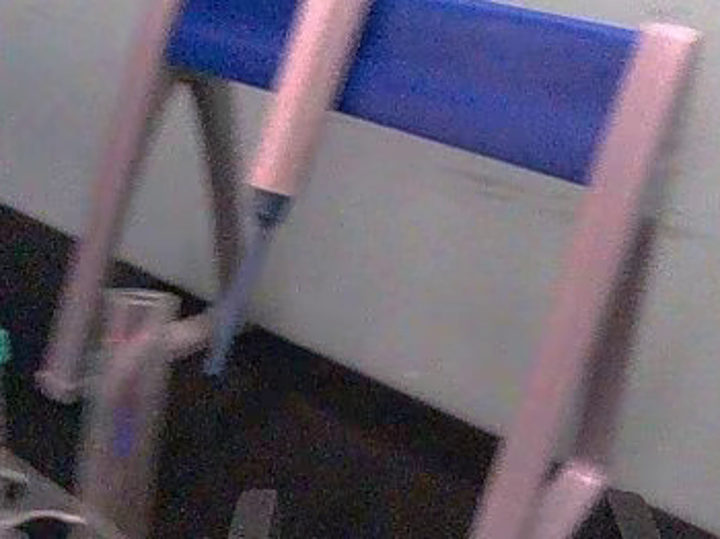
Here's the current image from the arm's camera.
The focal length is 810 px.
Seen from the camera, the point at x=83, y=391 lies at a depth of fifty centimetres.
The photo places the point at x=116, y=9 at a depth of sixty-five centimetres.
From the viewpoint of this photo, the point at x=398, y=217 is fifty-four centimetres away.
